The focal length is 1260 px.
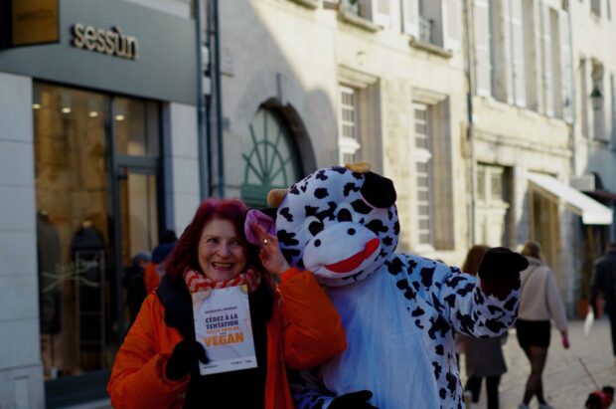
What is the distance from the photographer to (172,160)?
13969 millimetres

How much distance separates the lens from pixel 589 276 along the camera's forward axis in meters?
31.4

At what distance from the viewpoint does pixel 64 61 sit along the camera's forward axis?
39.8ft

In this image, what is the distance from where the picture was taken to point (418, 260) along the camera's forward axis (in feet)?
14.6

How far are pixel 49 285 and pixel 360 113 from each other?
8.48m

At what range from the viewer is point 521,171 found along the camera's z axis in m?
26.1

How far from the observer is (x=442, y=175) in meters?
22.1

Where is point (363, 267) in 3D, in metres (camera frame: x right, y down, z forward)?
(0.18, 0.21, 4.16)

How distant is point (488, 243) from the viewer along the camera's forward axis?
24328mm

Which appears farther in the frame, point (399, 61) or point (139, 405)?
point (399, 61)

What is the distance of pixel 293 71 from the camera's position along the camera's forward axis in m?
16.8

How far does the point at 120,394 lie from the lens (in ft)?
13.9

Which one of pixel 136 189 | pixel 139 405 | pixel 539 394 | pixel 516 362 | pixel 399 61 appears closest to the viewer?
pixel 139 405

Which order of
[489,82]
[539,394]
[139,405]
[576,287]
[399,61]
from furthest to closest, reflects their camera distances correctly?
[576,287] > [489,82] > [399,61] > [539,394] > [139,405]

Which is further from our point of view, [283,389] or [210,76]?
[210,76]

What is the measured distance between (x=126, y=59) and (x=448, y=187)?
10.0 metres

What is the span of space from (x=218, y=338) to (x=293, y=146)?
1311 centimetres

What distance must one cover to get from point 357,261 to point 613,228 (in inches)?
1200

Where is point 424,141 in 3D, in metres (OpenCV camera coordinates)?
(2.06, -1.10, 22.16)

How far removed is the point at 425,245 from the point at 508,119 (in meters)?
4.94

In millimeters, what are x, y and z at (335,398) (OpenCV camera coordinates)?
(89, 634, 4117)

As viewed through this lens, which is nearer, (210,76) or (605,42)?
(210,76)

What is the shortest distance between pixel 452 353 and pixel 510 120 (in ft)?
71.1
